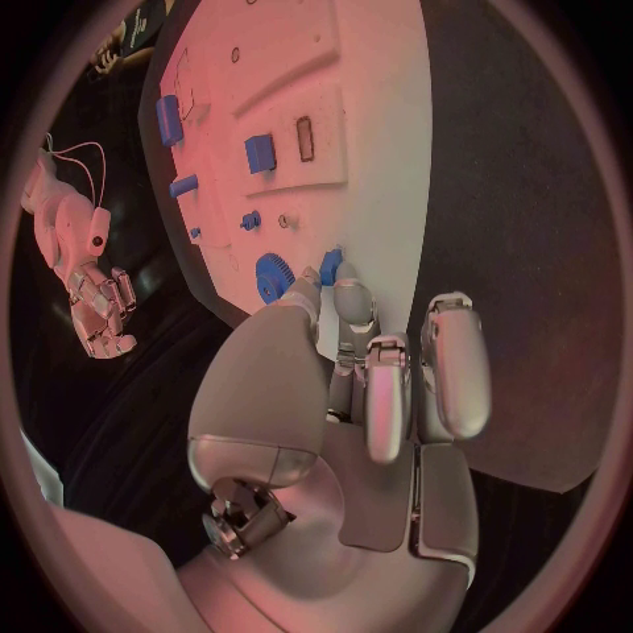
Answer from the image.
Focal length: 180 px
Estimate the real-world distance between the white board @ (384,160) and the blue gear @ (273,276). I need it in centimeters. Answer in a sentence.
The distance is about 13.4 centimetres.
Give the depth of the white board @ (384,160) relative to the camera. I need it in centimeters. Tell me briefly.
8.3 centimetres.
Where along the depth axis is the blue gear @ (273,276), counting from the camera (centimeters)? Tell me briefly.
Estimated at 18.0 centimetres.
